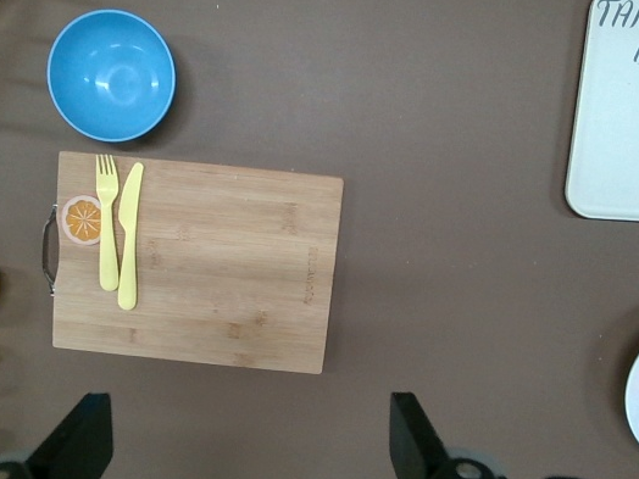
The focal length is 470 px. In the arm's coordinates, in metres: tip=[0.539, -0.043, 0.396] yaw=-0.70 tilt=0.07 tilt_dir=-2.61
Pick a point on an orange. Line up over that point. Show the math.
Orange: at (81, 213)
Spot straight below the gripper: (281, 225)
Offset right in the image ≈ -0.232 m
Offset up in the image ≈ 0.019 m
Image right, in the arm's axes = (cos(yaw), sin(yaw)) = (cos(-0.70), sin(-0.70)) = (0.765, -0.644)
Image up, in the arm's axes = (-sin(yaw), cos(yaw)) = (0.644, 0.765)
Move = offset right × image right + offset up × image up = -0.232 × (0.765, -0.644) + 0.019 × (0.644, 0.765) = (-0.165, 0.164) m
Target = tip + move = (0.539, -0.043) + (-0.165, 0.164) = (0.374, 0.121) m
Length of the move = √((-0.165)² + 0.164²) = 0.233 m
Lined up already (within 0.02 m)? 0.233 ≥ 0.02, so no
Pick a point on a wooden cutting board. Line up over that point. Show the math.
Wooden cutting board: at (238, 243)
Spot straight below the gripper: (281, 225)
Offset right in the image ≈ -0.050 m
Offset up in the image ≈ -0.020 m
Image right, in the arm's axes = (cos(yaw), sin(yaw)) = (cos(-0.70), sin(-0.70)) = (0.765, -0.644)
Image up, in the arm's axes = (-sin(yaw), cos(yaw)) = (0.644, 0.765)
Move = offset right × image right + offset up × image up = -0.050 × (0.765, -0.644) + (-0.020) × (0.644, 0.765) = (-0.051, 0.017) m
Target = tip + move = (0.539, -0.043) + (-0.051, 0.017) = (0.488, -0.026) m
Length of the move = √((-0.051)² + 0.017²) = 0.054 m
Lined up already (within 0.02 m)? 0.054 ≥ 0.02, so no
